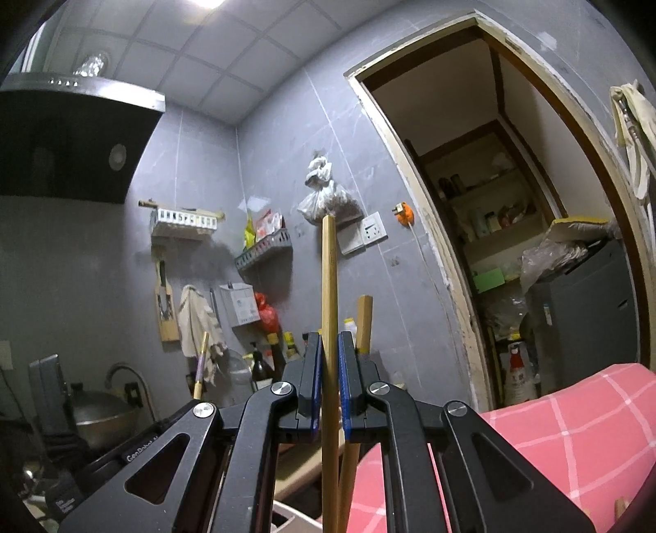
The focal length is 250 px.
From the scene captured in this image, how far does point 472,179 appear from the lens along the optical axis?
1691 mm

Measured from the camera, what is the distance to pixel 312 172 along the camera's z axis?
0.834 meters

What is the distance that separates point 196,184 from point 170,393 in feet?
2.907

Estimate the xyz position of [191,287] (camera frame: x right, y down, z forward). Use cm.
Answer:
(-49.0, 4.9, 82.9)

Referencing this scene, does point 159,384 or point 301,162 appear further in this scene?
point 301,162

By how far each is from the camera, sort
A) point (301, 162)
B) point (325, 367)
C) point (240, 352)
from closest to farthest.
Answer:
point (325, 367)
point (240, 352)
point (301, 162)

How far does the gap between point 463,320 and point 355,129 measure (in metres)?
0.768

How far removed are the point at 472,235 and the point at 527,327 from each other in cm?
82.9

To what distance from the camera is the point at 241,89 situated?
1.100 m

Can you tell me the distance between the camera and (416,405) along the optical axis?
2.74 inches

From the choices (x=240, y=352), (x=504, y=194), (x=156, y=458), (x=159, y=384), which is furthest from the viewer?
(x=504, y=194)

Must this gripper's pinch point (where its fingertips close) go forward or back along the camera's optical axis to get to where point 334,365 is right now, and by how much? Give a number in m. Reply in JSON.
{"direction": "back", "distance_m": 0.025}

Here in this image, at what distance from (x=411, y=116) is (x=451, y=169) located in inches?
22.59

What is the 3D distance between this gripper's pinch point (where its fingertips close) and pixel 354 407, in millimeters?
57

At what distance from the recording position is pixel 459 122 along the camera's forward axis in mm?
1577

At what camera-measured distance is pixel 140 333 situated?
0.630m

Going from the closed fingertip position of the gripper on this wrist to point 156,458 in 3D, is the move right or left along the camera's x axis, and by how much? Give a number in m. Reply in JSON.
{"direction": "left", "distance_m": 0.047}

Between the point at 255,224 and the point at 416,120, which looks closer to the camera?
the point at 255,224

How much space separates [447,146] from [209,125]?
1811mm

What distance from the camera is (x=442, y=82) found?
118.8 cm

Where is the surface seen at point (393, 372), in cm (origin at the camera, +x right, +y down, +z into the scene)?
(21.7, 31.4, 74.0)

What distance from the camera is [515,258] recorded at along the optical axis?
1519mm

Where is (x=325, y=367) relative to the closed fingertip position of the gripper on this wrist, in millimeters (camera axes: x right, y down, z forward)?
(-1, 4, -25)

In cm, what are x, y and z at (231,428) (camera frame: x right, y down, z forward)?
(-2.9, 4.8, 6.4)

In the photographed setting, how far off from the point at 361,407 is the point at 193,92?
5.210ft

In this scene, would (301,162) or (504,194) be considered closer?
(301,162)

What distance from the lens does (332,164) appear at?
2.951ft
